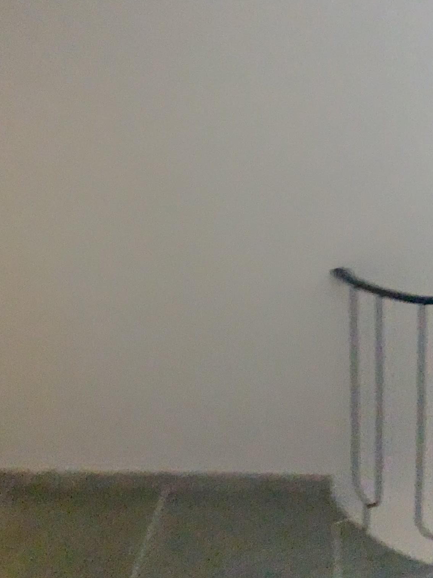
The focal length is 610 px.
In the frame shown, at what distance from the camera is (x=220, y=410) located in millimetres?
2502

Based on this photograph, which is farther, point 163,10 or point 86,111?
point 86,111

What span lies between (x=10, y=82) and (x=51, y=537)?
168 cm

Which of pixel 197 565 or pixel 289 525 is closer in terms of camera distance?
pixel 197 565

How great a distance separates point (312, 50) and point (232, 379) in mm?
1272

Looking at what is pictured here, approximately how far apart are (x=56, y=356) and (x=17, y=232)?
53 centimetres

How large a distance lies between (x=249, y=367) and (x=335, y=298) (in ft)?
1.44

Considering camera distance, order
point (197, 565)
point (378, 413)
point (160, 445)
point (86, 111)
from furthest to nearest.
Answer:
point (160, 445), point (378, 413), point (86, 111), point (197, 565)

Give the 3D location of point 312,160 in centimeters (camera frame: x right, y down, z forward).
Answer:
(35, -47, 219)

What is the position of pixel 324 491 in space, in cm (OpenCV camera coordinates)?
(43, 81, 250)

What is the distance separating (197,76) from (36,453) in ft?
5.60

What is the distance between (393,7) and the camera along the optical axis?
201cm

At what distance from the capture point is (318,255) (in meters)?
2.28

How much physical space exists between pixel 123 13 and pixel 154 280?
3.25ft

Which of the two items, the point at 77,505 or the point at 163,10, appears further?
the point at 77,505

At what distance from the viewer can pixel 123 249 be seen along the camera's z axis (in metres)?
2.38

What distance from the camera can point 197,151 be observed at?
2242 millimetres

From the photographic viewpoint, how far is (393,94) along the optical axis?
6.83 feet

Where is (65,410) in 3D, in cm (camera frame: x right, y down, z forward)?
(-63, 51, 261)

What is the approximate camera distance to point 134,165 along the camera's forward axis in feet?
7.51

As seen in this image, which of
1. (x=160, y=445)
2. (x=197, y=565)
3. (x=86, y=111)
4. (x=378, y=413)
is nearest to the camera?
(x=197, y=565)

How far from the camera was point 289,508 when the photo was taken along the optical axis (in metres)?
2.40

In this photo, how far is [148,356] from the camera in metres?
2.49
